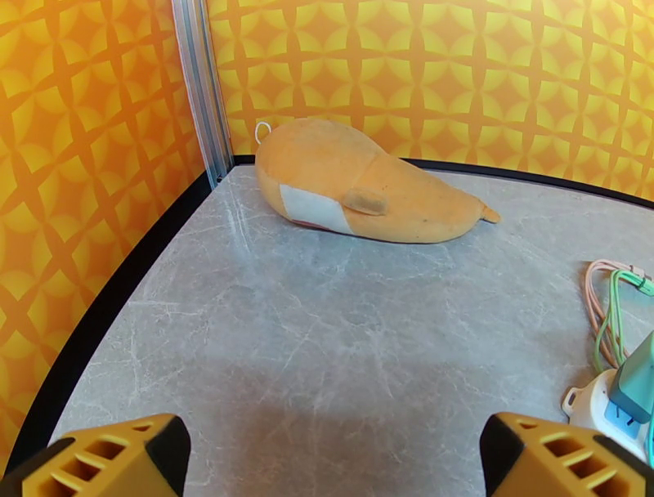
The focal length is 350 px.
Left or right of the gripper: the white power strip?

Right

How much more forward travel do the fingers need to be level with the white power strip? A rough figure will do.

3cm

